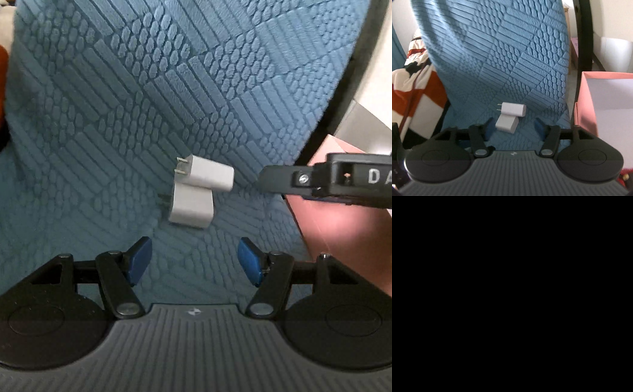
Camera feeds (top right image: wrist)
Input: For this image, determine the depth of the seat cover at pixel (497, 53).
1. 14.1cm
2. 21.7cm
Output: 2
Input: Roughly how much farther back than the point at (578, 129) is the point at (522, 64)?
1. 9.7cm
2. 14.4cm
Output: 2
Input: Need the closer of the point at (545, 114) and the pink box at pixel (606, 96) to the camera.
1. the point at (545, 114)
2. the pink box at pixel (606, 96)
Output: 2
Input: Distance from camera: which is greater, the point at (553, 63) or the point at (470, 75)?
1. the point at (470, 75)
2. the point at (553, 63)
Output: 1
Input: What's the depth to the point at (497, 103)?
1. 30.7cm
2. 64.9cm
3. 137.2cm
Output: 1
Input: Quick check: how far is the pink box at pixel (606, 96) from the seat cover at pixel (497, 53)?
1. 56.4cm
2. 26.6cm
Output: 2
Input: Please determine how far apart the point at (545, 114) and the point at (578, 129) are.
1. 20.2cm
2. 32.5cm
Output: 1
Input: What's the 3D distance the point at (553, 63) to the point at (497, 103)?
1. 18.4cm
2. 36.1cm
Output: 1
